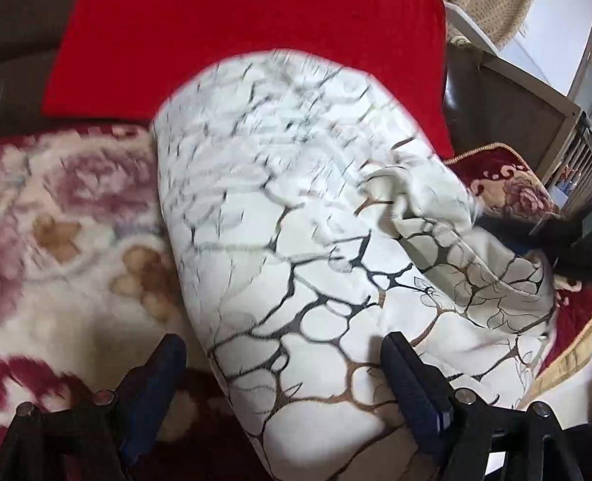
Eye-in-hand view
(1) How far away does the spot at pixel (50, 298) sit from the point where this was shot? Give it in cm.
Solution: 15.0 cm.
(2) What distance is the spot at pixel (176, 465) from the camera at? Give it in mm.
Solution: 117 mm.
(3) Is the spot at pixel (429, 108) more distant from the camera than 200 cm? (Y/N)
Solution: N.
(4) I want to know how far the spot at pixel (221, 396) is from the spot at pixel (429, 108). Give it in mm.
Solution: 781 mm.
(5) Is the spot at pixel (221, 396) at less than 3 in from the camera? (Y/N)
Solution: N.
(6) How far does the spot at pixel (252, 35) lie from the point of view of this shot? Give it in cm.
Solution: 45.8 cm.
